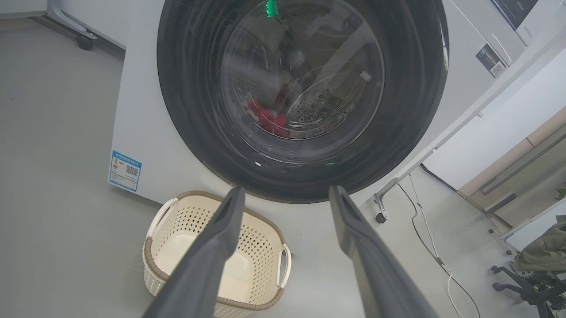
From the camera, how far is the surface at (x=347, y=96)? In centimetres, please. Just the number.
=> 43
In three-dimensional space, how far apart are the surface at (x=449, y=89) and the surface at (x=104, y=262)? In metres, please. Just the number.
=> 0.71
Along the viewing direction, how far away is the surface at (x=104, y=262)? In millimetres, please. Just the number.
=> 394
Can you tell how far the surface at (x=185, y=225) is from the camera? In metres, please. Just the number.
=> 0.54
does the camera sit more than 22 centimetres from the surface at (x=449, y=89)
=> Yes
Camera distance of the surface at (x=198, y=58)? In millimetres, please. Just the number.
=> 371
